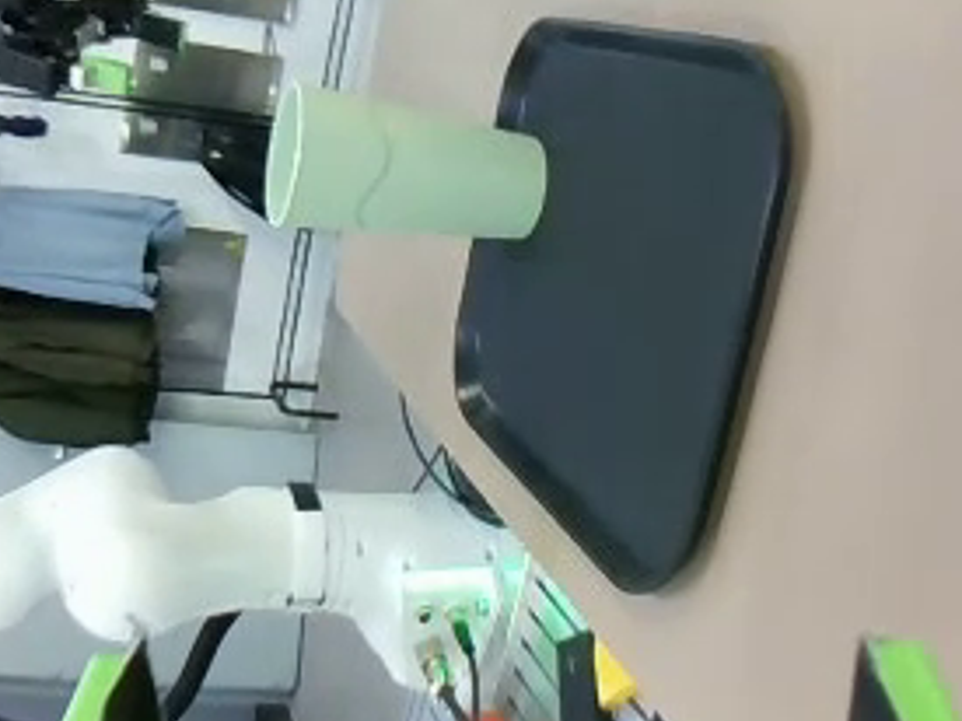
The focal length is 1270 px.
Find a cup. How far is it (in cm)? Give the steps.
Pixel: (355, 166)
Edge pixels: (401, 233), (412, 111)
Size in the image = sqrt((412 - 401)**2 + (233 - 111)**2) = 122 px
Actual size ~ 7.2 cm
Depth = focal length * actual size / size in the image = 1270 * 7.2 / 122 = 75.0 cm
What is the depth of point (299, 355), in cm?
458.3
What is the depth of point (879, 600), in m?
0.445
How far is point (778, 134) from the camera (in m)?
0.512
